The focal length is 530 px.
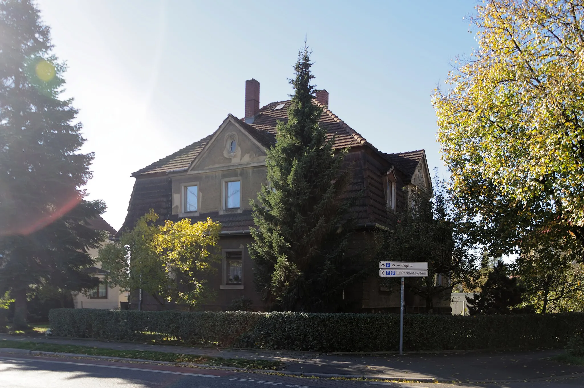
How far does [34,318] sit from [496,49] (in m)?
27.4

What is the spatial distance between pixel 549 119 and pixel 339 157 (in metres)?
6.89

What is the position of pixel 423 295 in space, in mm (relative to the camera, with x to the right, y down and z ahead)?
(4783, 3705, 19109)

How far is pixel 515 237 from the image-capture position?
16.9m

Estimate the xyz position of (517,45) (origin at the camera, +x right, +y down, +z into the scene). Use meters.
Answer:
(6.87, -4.53, 15.99)

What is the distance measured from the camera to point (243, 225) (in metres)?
23.3

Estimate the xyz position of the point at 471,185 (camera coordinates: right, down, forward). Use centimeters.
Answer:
(605, -30, 1769)

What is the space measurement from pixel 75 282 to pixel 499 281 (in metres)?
18.6

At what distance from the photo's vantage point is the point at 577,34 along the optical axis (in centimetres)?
1476

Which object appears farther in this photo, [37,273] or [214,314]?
[37,273]

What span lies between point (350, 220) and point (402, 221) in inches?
72.1

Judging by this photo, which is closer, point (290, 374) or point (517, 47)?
point (290, 374)

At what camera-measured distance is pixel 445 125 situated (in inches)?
703

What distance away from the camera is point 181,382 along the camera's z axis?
1104 cm

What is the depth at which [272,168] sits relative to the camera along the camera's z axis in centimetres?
1930

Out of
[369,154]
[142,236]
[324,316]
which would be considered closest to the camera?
[324,316]

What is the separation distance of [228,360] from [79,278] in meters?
13.1

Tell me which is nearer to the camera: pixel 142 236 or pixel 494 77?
pixel 494 77

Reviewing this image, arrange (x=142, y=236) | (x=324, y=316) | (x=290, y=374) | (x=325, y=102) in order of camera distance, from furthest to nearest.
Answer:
1. (x=325, y=102)
2. (x=142, y=236)
3. (x=324, y=316)
4. (x=290, y=374)

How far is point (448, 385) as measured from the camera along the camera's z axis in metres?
11.1

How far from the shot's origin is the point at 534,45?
1571 centimetres

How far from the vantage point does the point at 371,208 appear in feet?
70.3

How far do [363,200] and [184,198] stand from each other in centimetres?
940
